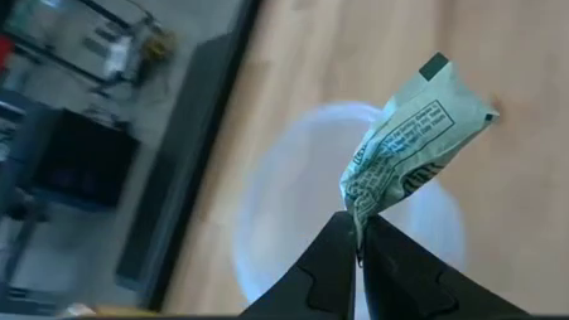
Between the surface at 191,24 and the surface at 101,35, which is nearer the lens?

The surface at 191,24.

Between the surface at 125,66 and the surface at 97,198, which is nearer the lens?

The surface at 97,198.

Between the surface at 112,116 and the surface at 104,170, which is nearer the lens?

The surface at 104,170.

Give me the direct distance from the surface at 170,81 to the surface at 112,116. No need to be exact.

0.6 meters.

